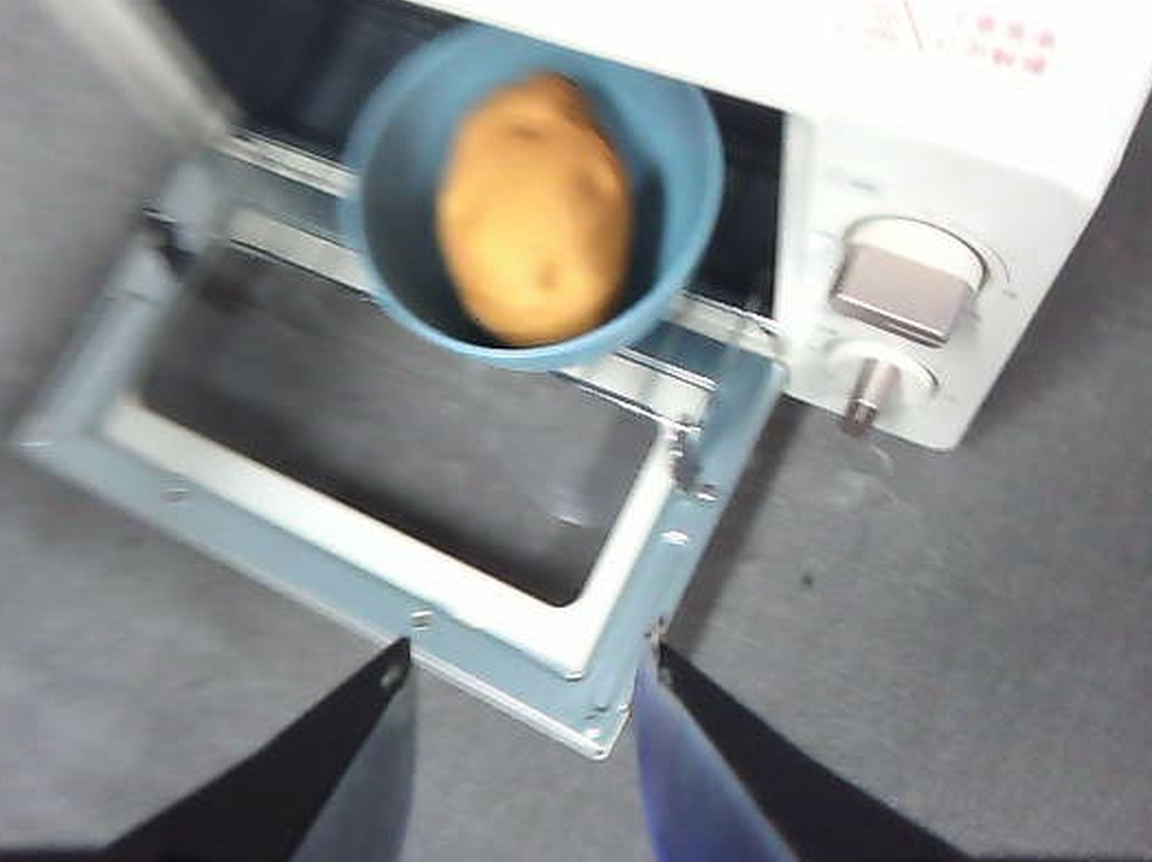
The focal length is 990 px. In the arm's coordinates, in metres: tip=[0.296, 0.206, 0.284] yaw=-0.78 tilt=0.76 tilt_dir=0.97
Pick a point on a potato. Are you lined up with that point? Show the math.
Potato: at (534, 196)
Where the gripper would land if it went straight down: (641, 795)
Offset right in the picture ≈ -0.020 m
Offset up in the picture ≈ 0.169 m
Picture right, in the arm's axes = (cos(yaw), sin(yaw)) = (cos(-0.78), sin(-0.78)) = (0.711, -0.703)
Picture up, in the arm's axes = (-sin(yaw), cos(yaw)) = (0.703, 0.711)
Move = offset right × picture right + offset up × picture up = -0.020 × (0.711, -0.703) + 0.169 × (0.703, 0.711) = (0.105, 0.134) m
Target = tip + move = (0.296, 0.206) + (0.105, 0.134) = (0.401, 0.340) m
Distance to move = √(0.105² + 0.134²) = 0.170 m
Lined up (within 0.02 m)? 0.170 ≥ 0.02, so no
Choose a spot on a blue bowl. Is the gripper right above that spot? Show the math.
Blue bowl: at (659, 123)
Where the gripper would land if it went straight down: (641, 795)
Offset right in the picture ≈ 0.019 m
Offset up in the picture ≈ 0.196 m
Picture right, in the arm's axes = (cos(yaw), sin(yaw)) = (cos(-0.78), sin(-0.78)) = (0.711, -0.703)
Picture up, in the arm's axes = (-sin(yaw), cos(yaw)) = (0.703, 0.711)
Move = offset right × picture right + offset up × picture up = 0.019 × (0.711, -0.703) + 0.196 × (0.703, 0.711) = (0.151, 0.126) m
Target = tip + move = (0.296, 0.206) + (0.151, 0.126) = (0.447, 0.332) m
Distance to move = √(0.151² + 0.126²) = 0.197 m
Lined up (within 0.02 m)? 0.197 ≥ 0.02, so no
